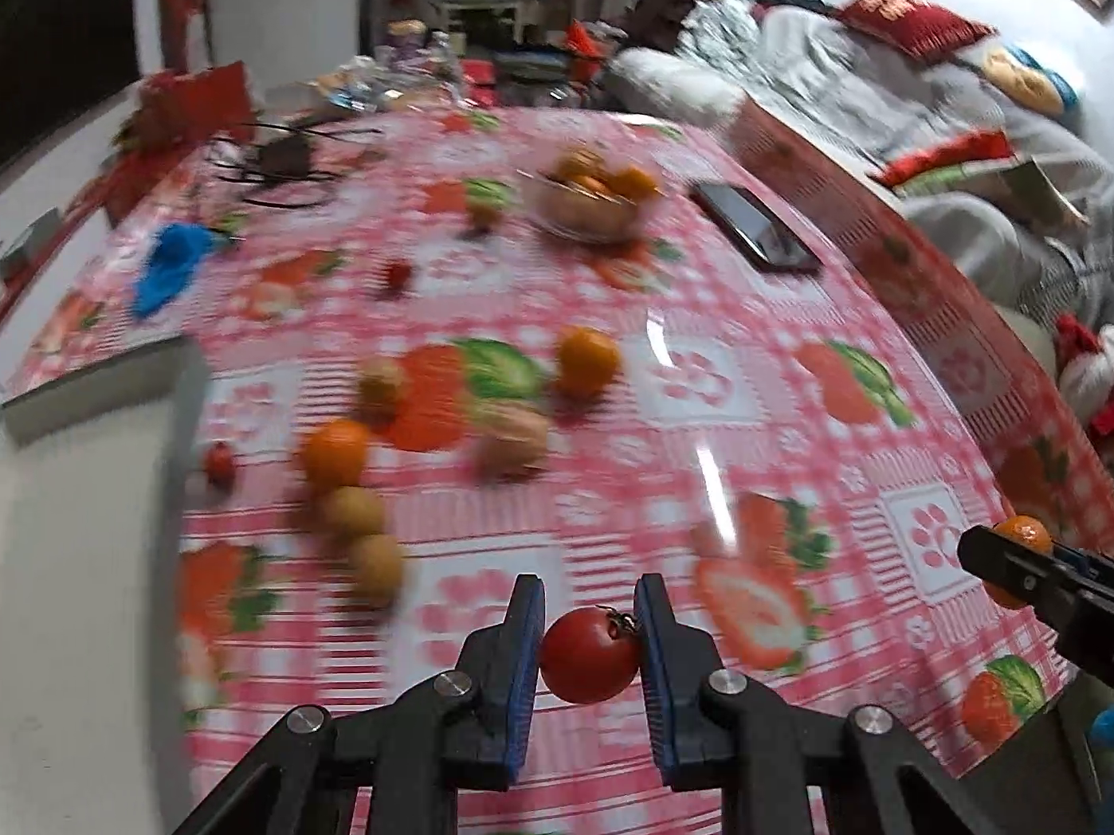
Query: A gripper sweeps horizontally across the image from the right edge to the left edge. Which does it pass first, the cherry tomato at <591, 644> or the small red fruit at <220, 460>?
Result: The cherry tomato.
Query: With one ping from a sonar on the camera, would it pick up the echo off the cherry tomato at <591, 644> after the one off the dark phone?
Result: No.
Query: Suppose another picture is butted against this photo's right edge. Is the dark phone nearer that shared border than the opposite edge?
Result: Yes.
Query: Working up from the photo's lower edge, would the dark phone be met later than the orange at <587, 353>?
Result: Yes.
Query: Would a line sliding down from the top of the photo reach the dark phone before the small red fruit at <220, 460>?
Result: Yes.
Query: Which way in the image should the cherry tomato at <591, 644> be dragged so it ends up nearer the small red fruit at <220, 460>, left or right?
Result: Left.
